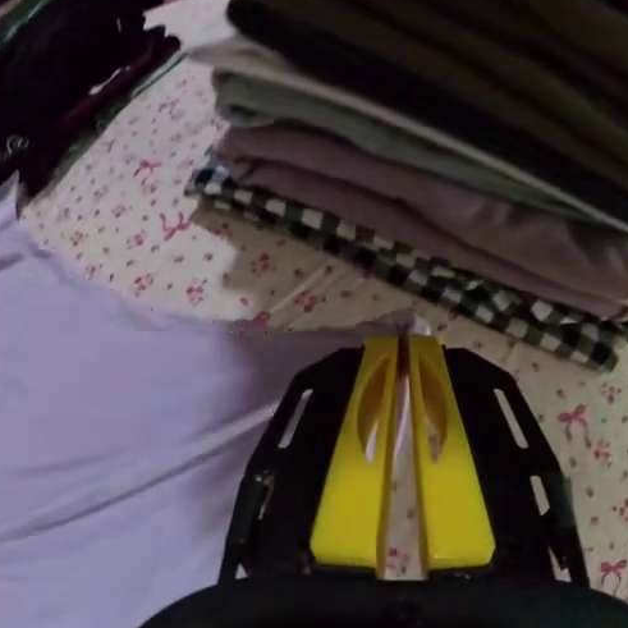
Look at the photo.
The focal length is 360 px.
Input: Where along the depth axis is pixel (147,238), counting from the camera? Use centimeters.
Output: ~34.5 centimeters
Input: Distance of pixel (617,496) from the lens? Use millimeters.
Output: ~193 millimeters
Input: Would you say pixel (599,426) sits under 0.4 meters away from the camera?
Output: yes
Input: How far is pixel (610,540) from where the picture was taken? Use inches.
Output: ~7.0 inches
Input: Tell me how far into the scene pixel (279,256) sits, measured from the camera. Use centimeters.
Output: ~32.0 centimeters
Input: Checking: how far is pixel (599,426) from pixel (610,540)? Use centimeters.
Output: ~9.8 centimeters
